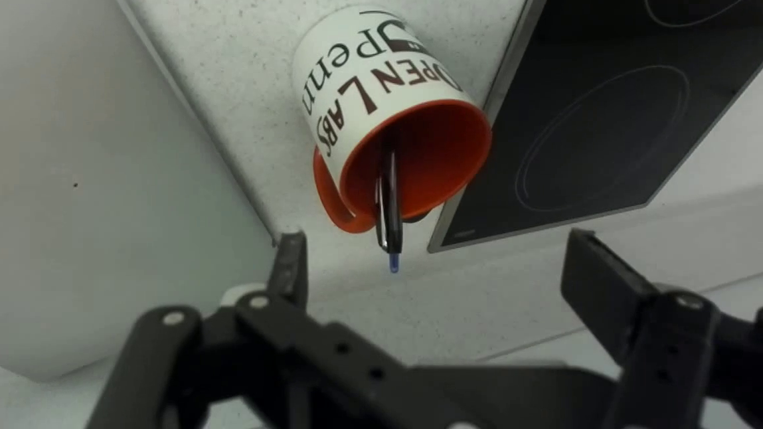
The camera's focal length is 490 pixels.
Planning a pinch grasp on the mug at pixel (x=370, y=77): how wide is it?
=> about 0.083m
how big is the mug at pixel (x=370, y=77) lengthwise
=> about 0.124m
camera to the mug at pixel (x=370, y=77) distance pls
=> about 0.238m
